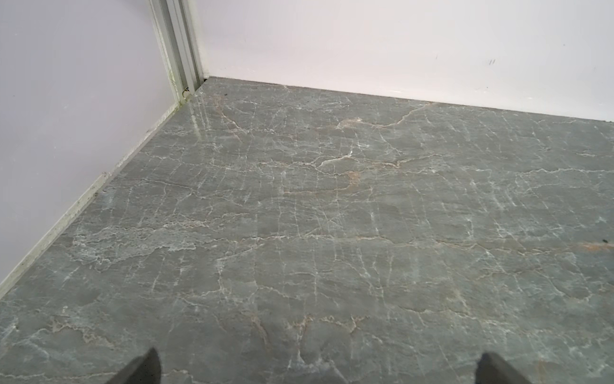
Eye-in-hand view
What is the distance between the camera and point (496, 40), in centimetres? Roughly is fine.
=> 37
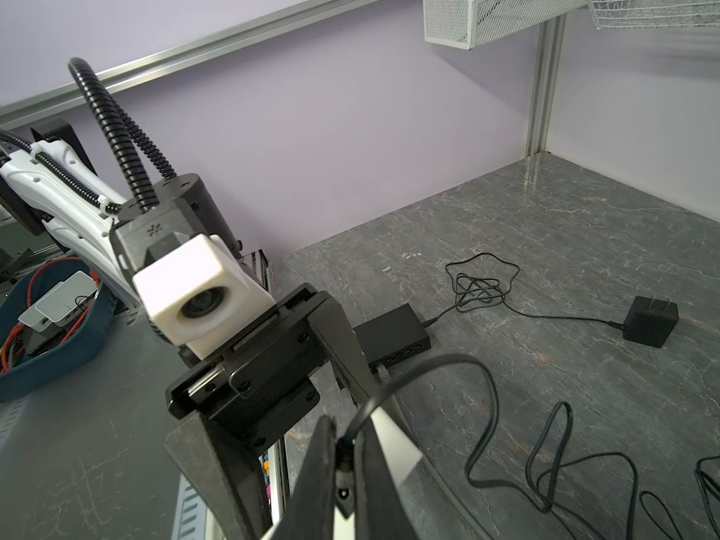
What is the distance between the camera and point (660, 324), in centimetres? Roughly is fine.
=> 36
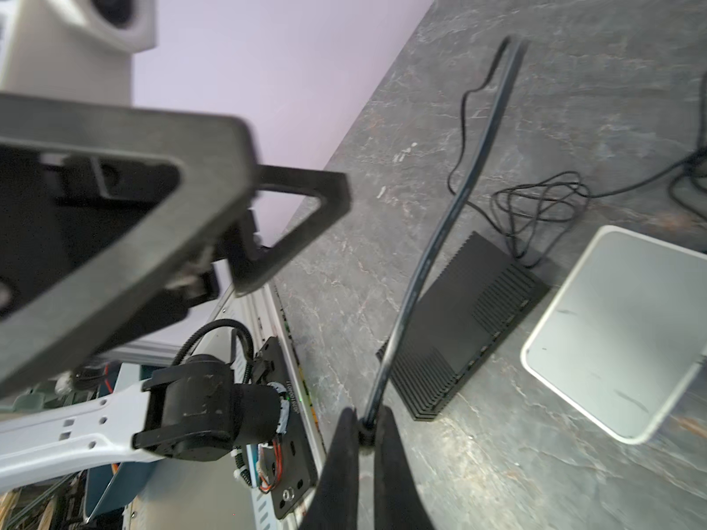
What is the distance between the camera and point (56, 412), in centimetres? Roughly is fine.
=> 30
